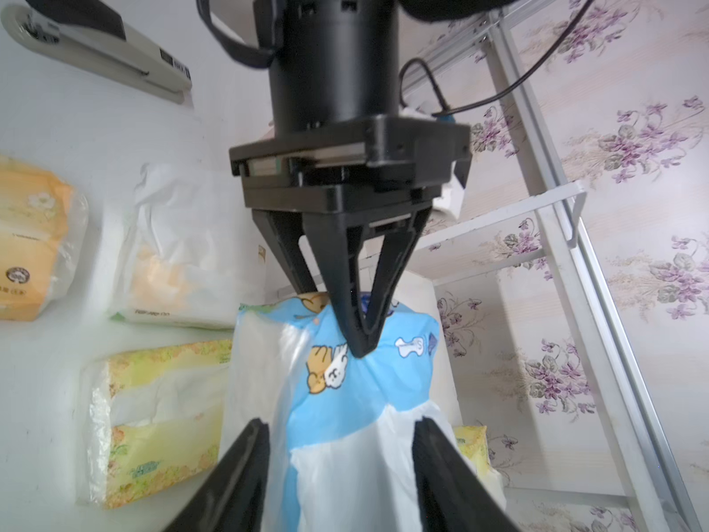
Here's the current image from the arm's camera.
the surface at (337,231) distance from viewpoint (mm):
113
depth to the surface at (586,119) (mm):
549
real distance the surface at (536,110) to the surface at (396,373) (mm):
589
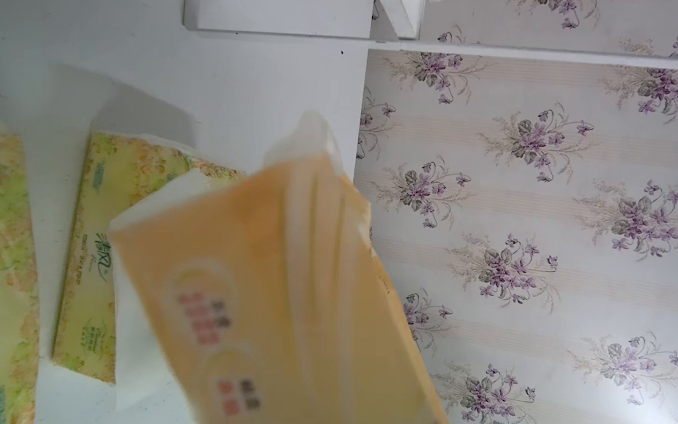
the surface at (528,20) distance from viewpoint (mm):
642
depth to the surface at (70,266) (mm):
231
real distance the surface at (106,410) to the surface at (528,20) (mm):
737
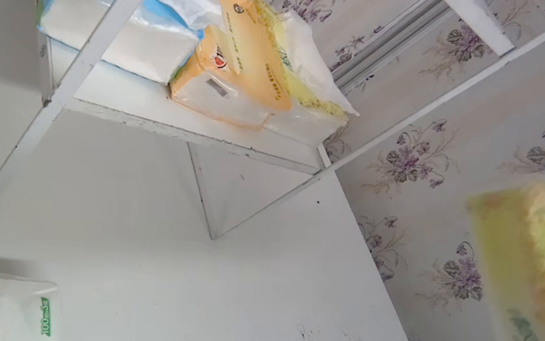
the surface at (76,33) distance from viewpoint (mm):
246
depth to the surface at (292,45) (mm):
441
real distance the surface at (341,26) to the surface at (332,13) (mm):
45
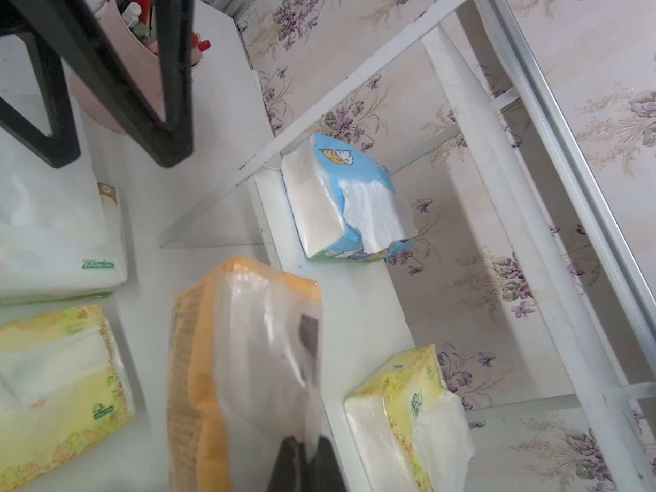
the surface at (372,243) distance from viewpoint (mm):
320
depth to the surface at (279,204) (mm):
330
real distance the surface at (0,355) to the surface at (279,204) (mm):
228
